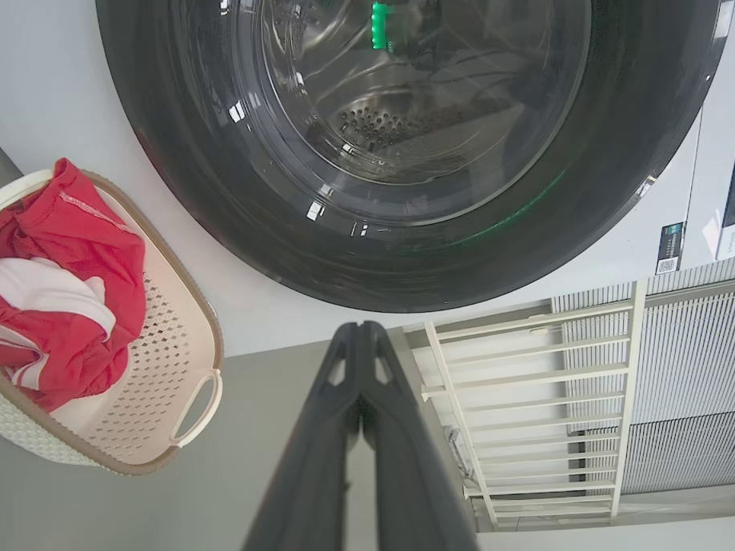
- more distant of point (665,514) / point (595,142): Point (665,514).
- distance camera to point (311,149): 0.434 m.
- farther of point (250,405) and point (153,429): Point (250,405).
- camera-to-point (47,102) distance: 0.397 m.
